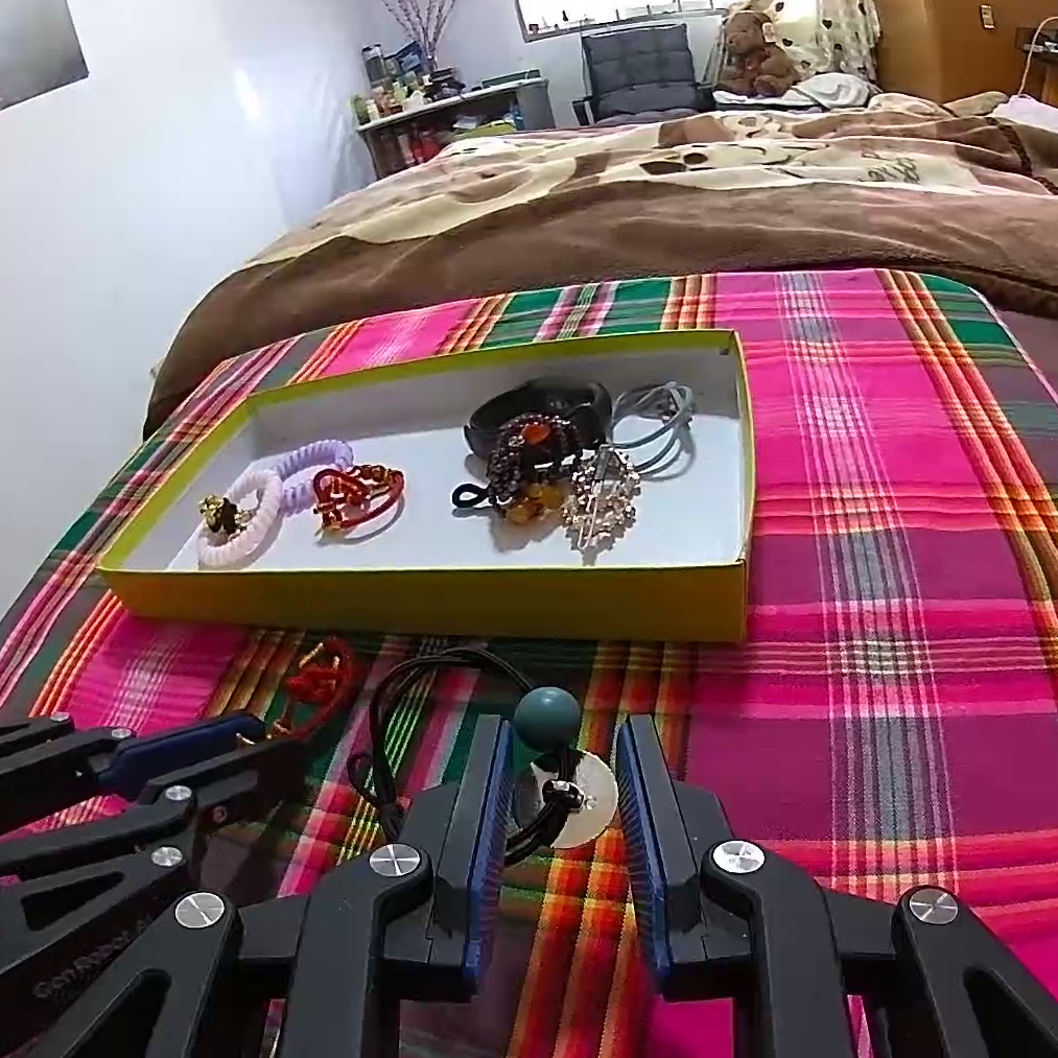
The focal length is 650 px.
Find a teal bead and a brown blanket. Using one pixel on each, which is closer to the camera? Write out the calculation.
Teal bead: pixel (548, 714), depth ≈ 12.3 cm
Brown blanket: pixel (1012, 210), depth ≈ 59.0 cm
Comparison: 12.3 < 59.0
Closer to the camera: teal bead
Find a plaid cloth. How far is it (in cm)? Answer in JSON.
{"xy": [966, 691], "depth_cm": 15.7}
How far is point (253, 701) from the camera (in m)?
0.21
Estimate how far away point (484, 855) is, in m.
0.08
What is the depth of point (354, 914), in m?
0.07
